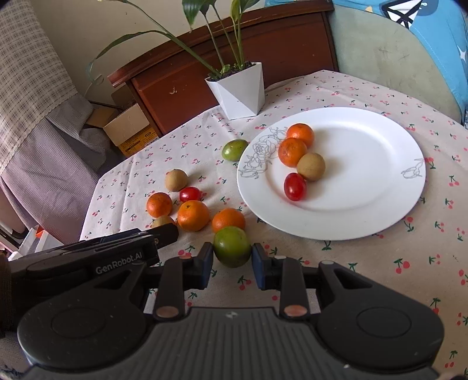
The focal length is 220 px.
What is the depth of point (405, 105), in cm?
22.6
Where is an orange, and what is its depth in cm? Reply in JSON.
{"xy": [228, 217], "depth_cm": 18.6}
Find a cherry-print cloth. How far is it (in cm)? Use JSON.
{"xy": [410, 250], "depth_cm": 12.3}
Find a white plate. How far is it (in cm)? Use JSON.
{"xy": [374, 177], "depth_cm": 17.4}
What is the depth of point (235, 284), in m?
0.164
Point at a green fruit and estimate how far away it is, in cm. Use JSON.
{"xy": [233, 248], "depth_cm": 13.4}
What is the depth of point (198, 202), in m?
0.215
